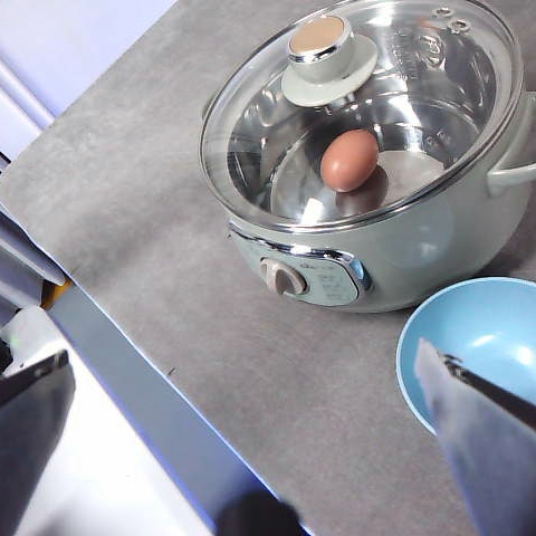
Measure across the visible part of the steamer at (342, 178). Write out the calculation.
Physical span ≈ 23.7 cm
Edges: (244, 255), (517, 43)
Span in pixels = sqrt((517 - 244)^2 + (255 - 43)^2) = 346 px
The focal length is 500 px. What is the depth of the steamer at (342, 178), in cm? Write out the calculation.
Distance from the camera = focal length * physical span / span in pixels = 500 * 23.7 / 346 = 34.2 cm
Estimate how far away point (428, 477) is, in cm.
34.5
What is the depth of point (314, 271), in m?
0.356
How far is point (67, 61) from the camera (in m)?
1.400
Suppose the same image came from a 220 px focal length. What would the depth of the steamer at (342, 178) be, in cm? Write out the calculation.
Distance from the camera = focal length * physical span / span in pixels = 220 * 23.7 / 346 = 15.1 cm
